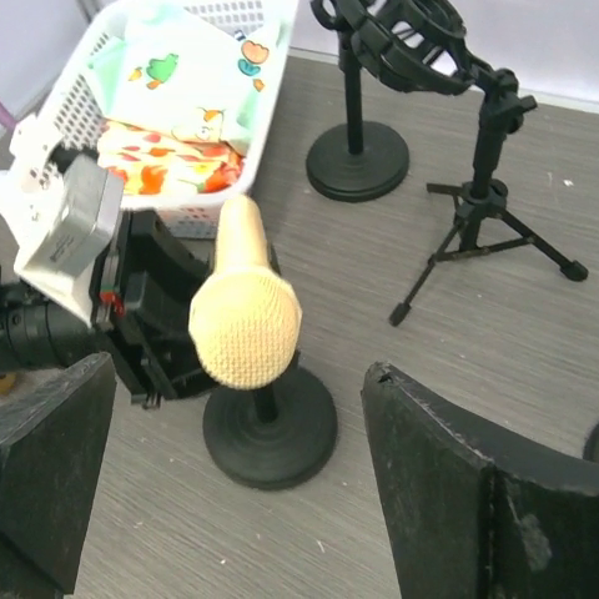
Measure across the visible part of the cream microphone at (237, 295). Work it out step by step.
Physical size ≈ 4.1 cm
Endpoints: (190, 316), (279, 278)
Size in the image = √((279 − 190)² + (316 − 278)²) = 97 px
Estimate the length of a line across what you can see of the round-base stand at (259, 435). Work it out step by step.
Physical size ≈ 11.0 cm
Endpoints: (208, 450), (336, 415)
Size in the image = √((336 − 208)² + (450 − 415)²) = 133 px
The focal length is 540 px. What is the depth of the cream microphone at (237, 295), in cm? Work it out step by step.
Distance = focal length × physical size / size in the image = 540 × 4.1 / 97 = 22.8 cm
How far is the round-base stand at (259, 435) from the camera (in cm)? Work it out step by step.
Distance = focal length × physical size / size in the image = 540 × 11.0 / 133 = 44.7 cm
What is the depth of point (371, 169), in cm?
57.2
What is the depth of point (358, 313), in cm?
50.6
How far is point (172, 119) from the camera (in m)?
0.629
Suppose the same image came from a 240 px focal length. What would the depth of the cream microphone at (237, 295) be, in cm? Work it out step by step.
Distance = focal length × physical size / size in the image = 240 × 4.1 / 97 = 10.1 cm
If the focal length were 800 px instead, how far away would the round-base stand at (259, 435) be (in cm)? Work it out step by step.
Distance = focal length × physical size / size in the image = 800 × 11.0 / 133 = 66.2 cm
